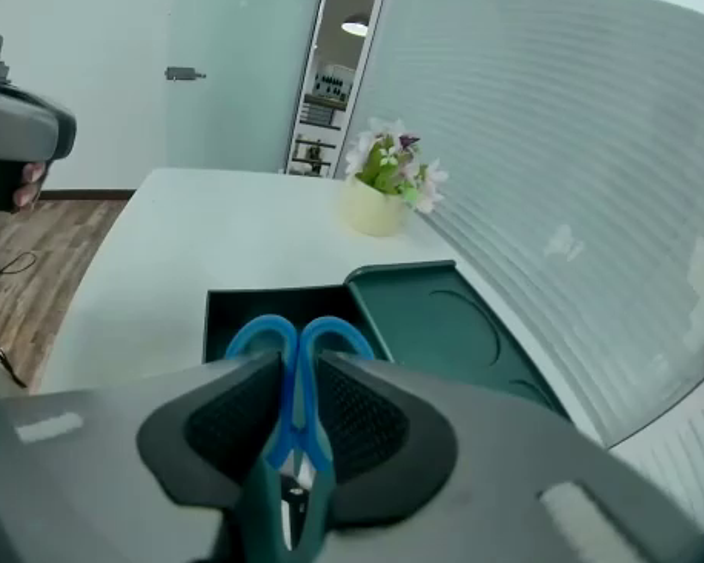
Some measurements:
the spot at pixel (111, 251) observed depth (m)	0.196
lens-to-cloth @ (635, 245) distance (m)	not visible
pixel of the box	(246, 308)
